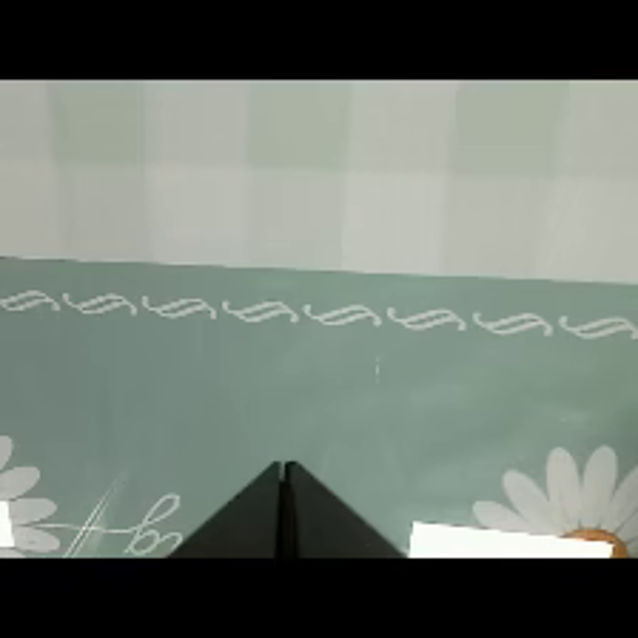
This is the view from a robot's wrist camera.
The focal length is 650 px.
### dist the spot at (186, 118) to the spot at (348, 160), in centimeters? No need to be exact.
7 centimeters

### dist the spot at (121, 112) to the spot at (394, 246), in centimeters? No need to be exact.
13 centimeters

### dist the spot at (434, 183) to the spot at (328, 514), in centimeters? No need to be exact.
17 centimeters

### Need depth of the spot at (328, 514) from the camera. Use centimeters. No need to be exact.
15 centimeters

### Find the distance between the spot at (348, 160) and the camera. Use centimeters. No need to be exact.
27 centimeters

### Seen from the camera, which is farther off, the spot at (434, 183) or the spot at (599, 522)?
The spot at (599, 522)

